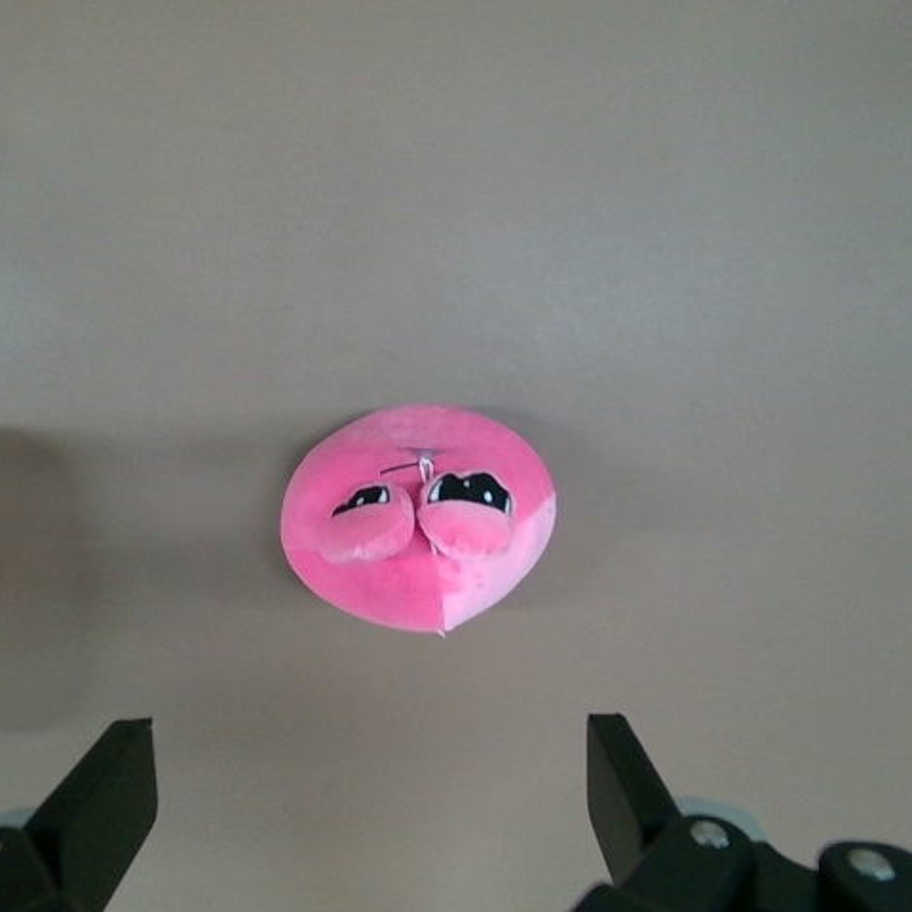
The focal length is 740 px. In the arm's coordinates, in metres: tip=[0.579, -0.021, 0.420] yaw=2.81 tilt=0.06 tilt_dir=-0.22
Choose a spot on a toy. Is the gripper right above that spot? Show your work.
Toy: at (418, 513)
Spot straight below the gripper: (421, 513)
Error right in the picture ~ -0.002 m
Error up in the picture ~ -0.001 m
Picture right, in the arm's axes = (cos(yaw), sin(yaw)) = (cos(2.81), sin(2.81)) = (-0.946, 0.326)
Picture up, in the arm's axes = (-sin(yaw), cos(yaw)) = (-0.326, -0.946)
Move = error right * picture right + error up * picture up = -0.002 * (-0.946, 0.326) + (-0.001) * (-0.326, -0.946) = (0.002, 0.000) m
Target = tip + move = (0.579, -0.021) + (0.002, 0.000) = (0.581, -0.021) m
Length of the move = sqrt(0.002**2 + 0.000**2) = 0.002 m
Lined up (within 0.02 m)? 0.002 < 0.02, so yes
